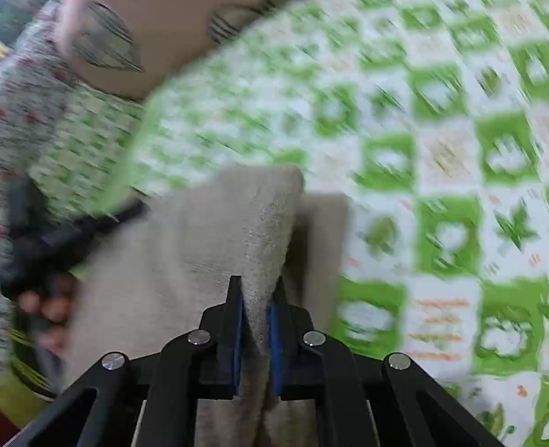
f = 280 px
Operator: Is the point at [277, 145] farther from the camera than the point at [237, 125], or is it the other way around? Answer in a sentence.
Robot: Of the point at [277, 145] and the point at [237, 125], the camera is farther from the point at [237, 125].
Operator: depth of the point at [136, 139]
Answer in a sentence.
Robot: Relative to the camera, the point at [136, 139] sits at a depth of 493 mm.
Operator: Which one is closer up, the point at [164, 70] or the point at [223, 94]? Answer in a sentence.
Robot: Between the point at [164, 70] and the point at [223, 94], the one that comes first in depth is the point at [223, 94].
Operator: Compute the depth of the point at [269, 14] in camera coordinates. Answer in a sentence.
Robot: The distance between the lens and the point at [269, 14] is 296 mm.
